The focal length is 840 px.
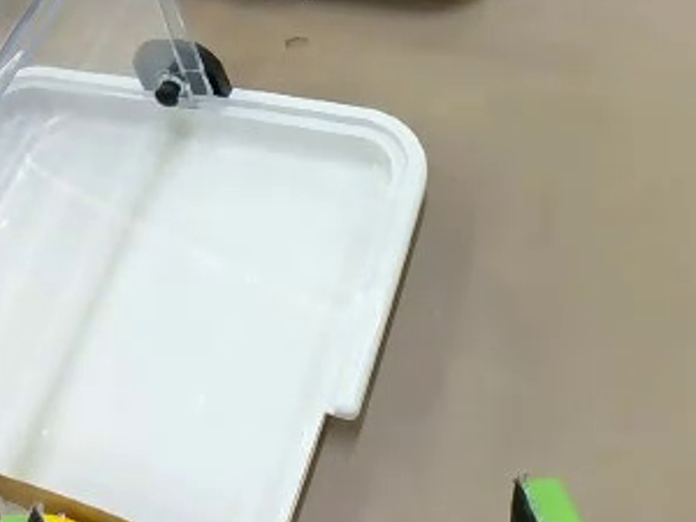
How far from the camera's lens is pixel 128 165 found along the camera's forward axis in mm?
497

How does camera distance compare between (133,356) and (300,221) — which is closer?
(133,356)

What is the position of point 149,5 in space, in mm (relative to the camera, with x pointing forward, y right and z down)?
(415, -101, -133)

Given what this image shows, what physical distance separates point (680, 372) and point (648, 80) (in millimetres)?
199

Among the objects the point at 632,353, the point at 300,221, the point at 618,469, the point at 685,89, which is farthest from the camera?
the point at 685,89

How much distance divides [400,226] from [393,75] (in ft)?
0.43

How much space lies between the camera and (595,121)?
497mm

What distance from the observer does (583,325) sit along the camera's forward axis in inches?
16.96

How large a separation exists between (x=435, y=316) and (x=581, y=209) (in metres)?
0.11

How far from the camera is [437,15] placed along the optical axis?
54.9cm

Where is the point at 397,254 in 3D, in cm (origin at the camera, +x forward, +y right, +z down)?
(43.2, 2.6, -0.4)

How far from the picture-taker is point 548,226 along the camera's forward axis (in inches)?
18.22

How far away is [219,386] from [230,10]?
282mm

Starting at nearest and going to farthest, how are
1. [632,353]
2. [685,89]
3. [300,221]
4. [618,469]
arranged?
[618,469]
[632,353]
[300,221]
[685,89]

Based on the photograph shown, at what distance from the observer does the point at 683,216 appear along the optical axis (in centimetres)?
45.9

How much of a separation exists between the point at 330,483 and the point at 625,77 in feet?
1.03

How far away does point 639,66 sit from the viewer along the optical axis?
0.52m

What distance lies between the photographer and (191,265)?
1.503 ft

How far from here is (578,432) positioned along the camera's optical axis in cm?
40.3

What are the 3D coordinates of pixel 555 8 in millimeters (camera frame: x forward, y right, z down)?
(547, 144, -172)

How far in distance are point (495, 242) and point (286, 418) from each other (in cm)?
15.1

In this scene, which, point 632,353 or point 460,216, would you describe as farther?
point 460,216

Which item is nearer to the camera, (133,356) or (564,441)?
(564,441)
